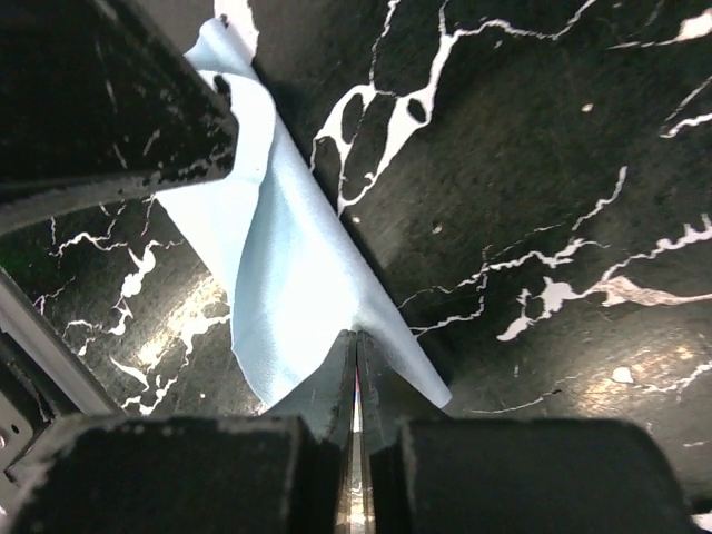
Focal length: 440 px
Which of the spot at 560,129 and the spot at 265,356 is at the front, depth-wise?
the spot at 560,129

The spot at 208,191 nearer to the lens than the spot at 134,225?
yes

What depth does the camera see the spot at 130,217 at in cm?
17.3 cm

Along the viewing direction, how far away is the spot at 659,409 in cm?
12.5 cm

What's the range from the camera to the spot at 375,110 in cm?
12.7 cm

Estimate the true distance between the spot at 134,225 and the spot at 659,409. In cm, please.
19.4 cm

